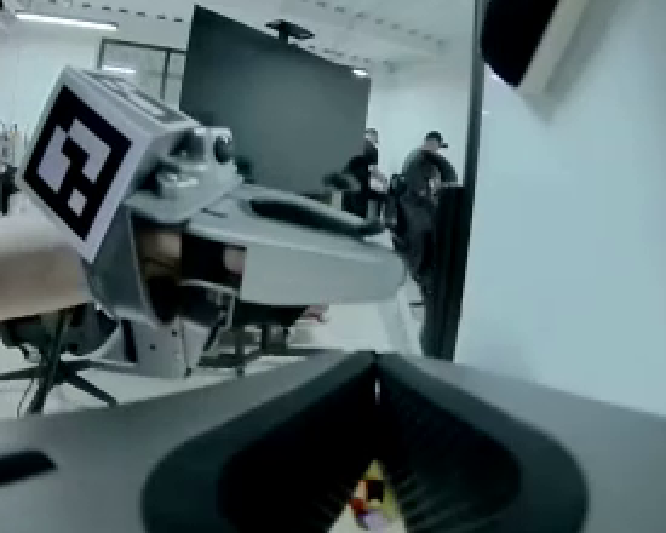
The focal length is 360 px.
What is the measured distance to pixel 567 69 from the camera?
0.153m

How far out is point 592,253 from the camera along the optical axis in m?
0.155

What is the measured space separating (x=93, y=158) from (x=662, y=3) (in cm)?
25.9

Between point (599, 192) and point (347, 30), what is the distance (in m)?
4.272

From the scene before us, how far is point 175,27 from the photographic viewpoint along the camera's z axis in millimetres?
3481

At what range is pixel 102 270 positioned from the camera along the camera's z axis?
162 millimetres

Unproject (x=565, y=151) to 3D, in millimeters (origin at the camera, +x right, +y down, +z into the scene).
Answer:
(125, -57, 166)

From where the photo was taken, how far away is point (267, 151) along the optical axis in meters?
1.542

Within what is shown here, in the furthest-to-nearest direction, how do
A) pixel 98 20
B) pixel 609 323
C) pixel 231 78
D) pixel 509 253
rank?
pixel 98 20 > pixel 231 78 > pixel 509 253 > pixel 609 323

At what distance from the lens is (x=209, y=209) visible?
0.179 meters

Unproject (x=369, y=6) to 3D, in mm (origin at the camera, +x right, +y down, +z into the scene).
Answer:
(341, -2765, 3236)

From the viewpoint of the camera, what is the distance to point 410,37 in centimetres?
377.0

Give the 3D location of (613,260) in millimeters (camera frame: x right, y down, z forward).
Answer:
(127, 4, 142)

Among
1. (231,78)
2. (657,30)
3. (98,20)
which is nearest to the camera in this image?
(657,30)

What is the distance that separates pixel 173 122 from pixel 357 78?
6.512 feet

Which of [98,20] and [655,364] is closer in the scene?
[655,364]

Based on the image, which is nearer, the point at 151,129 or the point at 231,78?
the point at 151,129

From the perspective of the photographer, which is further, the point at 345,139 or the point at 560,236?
the point at 345,139

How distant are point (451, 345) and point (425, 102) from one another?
461.0 cm

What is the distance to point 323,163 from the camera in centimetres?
186.3

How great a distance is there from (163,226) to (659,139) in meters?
0.221

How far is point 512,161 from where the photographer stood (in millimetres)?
216

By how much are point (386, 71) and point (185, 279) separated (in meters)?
5.507
